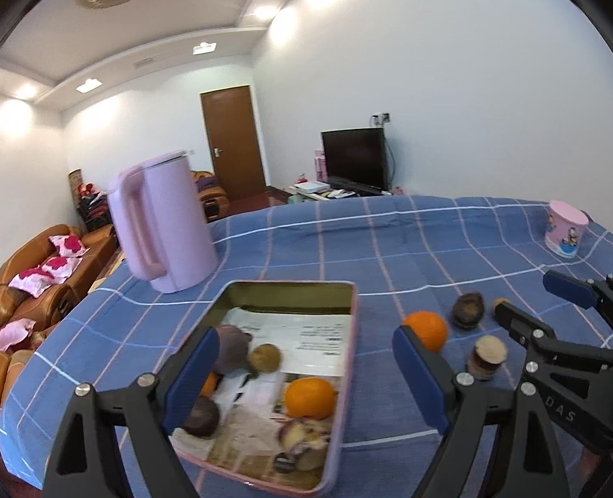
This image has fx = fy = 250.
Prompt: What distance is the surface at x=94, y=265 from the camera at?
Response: 69.6 inches

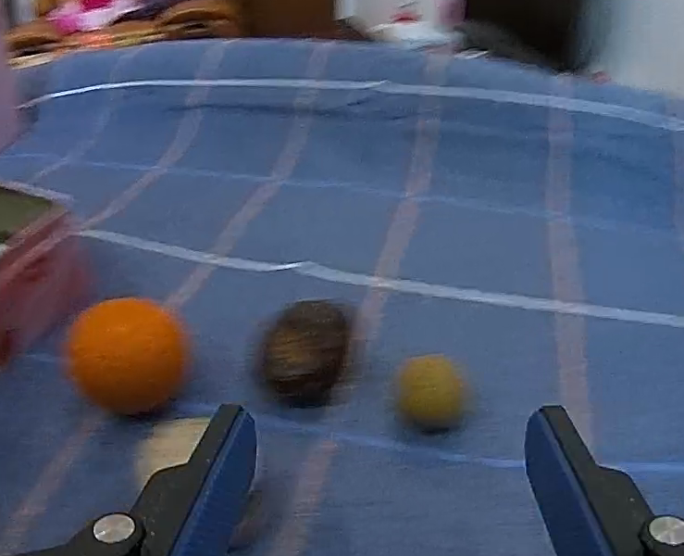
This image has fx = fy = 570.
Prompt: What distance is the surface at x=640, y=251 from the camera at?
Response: 11.4 inches

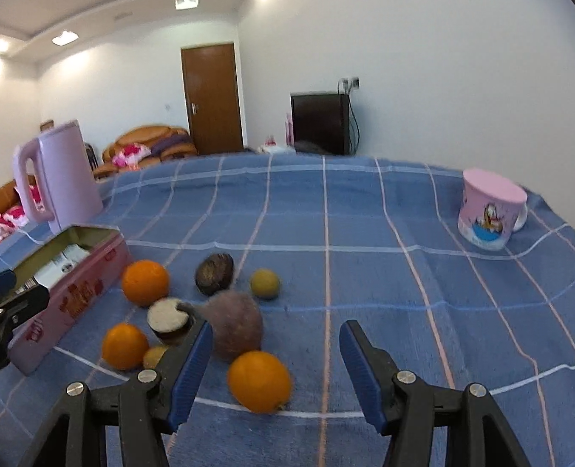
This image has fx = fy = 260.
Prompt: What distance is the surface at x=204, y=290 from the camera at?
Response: 8.8 inches

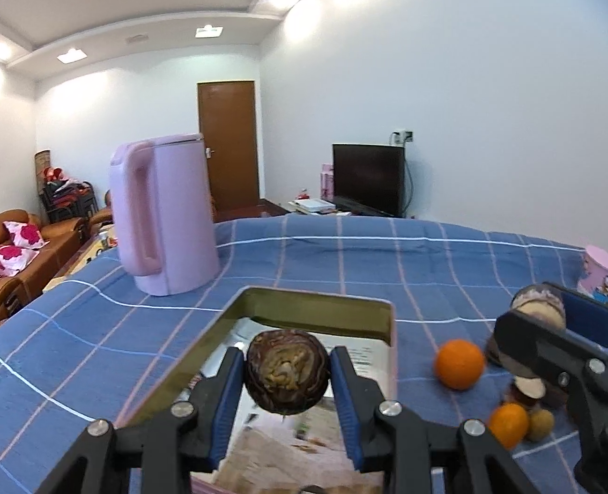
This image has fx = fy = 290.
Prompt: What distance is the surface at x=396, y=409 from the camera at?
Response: 2.8 inches

